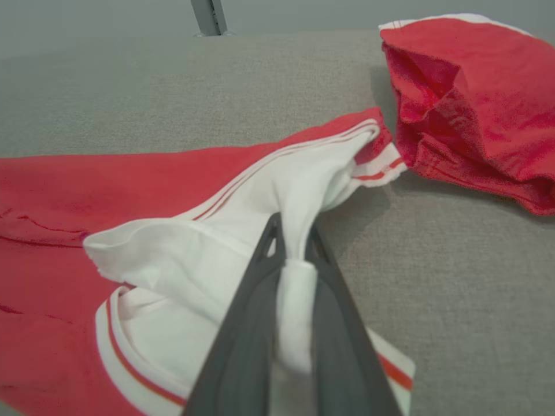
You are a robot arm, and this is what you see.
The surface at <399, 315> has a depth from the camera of 139mm.
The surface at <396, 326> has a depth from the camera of 137mm.
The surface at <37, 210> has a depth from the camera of 190mm.
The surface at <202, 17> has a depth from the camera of 618mm.
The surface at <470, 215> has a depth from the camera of 162mm.
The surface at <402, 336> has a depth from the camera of 134mm.
